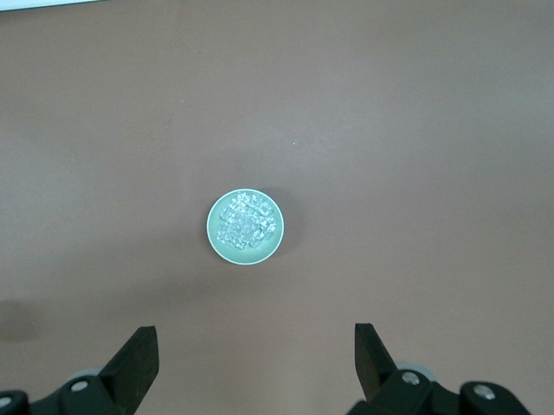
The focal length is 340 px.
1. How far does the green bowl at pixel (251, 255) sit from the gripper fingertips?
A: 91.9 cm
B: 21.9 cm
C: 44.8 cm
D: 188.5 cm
C
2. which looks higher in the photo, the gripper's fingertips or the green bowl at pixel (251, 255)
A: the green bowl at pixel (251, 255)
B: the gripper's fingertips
A
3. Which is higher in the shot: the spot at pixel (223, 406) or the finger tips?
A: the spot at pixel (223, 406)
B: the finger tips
B
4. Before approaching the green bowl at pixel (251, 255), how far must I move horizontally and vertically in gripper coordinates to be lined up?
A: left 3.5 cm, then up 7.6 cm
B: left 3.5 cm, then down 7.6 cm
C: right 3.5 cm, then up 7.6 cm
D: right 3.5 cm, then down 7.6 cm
B
